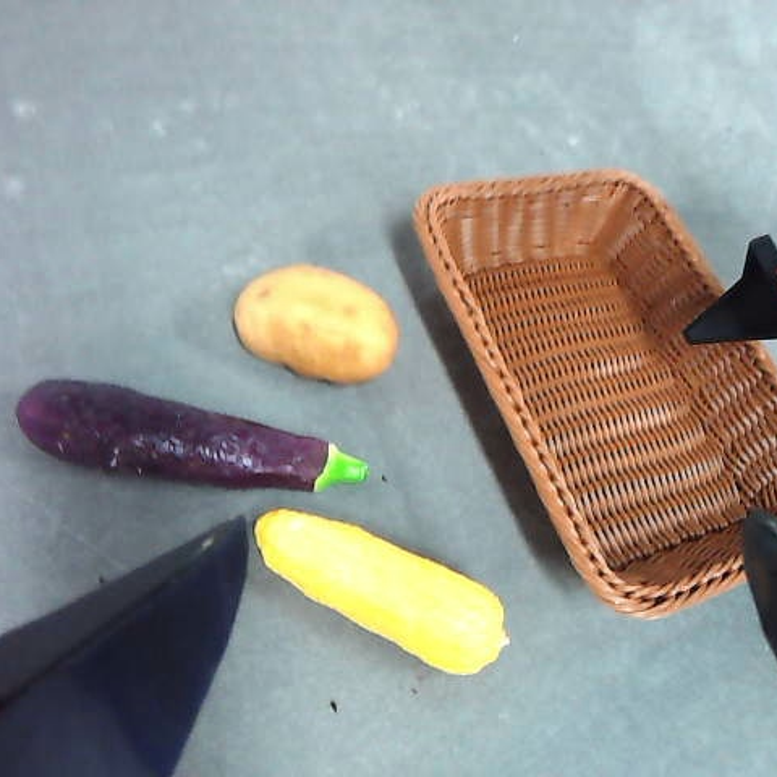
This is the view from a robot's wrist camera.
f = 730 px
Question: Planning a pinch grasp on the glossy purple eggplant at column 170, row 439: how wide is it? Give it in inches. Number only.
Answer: 1.5

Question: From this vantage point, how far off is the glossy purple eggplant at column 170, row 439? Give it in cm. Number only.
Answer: 36.5

